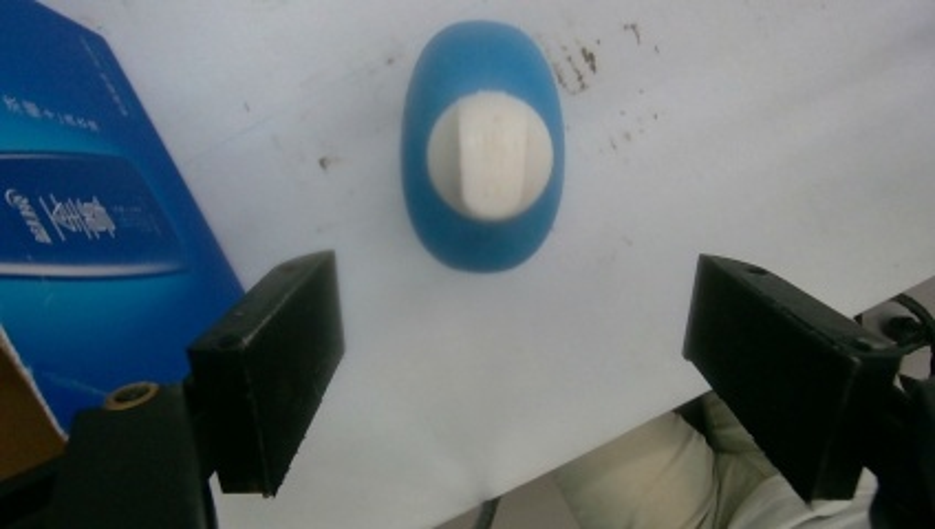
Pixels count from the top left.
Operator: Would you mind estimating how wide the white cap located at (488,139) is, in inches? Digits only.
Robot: 1.2
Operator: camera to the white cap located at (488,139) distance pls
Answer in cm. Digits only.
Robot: 11.5
